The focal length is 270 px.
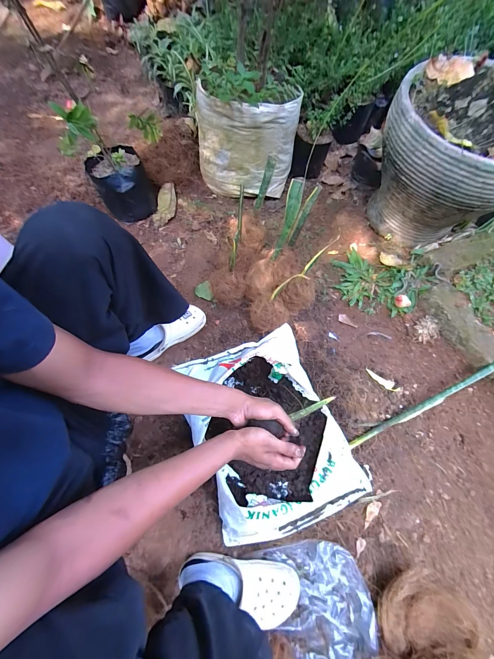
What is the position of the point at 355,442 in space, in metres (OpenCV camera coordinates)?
(0.270, 0.281, 0.676)

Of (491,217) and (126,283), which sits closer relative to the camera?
(126,283)

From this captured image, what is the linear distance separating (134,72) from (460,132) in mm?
1220

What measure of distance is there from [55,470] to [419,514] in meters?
0.75

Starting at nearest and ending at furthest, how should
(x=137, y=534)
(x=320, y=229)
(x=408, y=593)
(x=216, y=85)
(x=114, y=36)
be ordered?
(x=137, y=534)
(x=408, y=593)
(x=216, y=85)
(x=320, y=229)
(x=114, y=36)

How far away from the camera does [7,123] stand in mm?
1015

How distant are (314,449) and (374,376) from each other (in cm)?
26.3

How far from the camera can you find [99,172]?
2.656ft

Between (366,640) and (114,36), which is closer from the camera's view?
(366,640)

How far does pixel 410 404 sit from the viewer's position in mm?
729

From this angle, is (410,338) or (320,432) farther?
(410,338)

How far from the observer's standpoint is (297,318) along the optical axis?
817 mm

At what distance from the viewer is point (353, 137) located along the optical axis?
3.609ft

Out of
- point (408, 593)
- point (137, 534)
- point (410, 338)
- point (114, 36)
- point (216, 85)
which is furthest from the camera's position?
point (114, 36)

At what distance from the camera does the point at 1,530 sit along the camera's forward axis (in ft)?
0.92

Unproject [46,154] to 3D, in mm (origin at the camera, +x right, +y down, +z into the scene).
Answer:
(-707, -616, 959)

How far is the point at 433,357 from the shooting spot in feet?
2.56

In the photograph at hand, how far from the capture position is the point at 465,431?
2.314 feet

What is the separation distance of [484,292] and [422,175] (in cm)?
42.1

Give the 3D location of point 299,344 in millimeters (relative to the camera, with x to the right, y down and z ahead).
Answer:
(150, 42, 775)

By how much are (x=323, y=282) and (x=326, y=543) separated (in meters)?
0.67

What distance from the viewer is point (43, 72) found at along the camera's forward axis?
1.06 m

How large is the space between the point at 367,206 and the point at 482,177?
0.39 meters
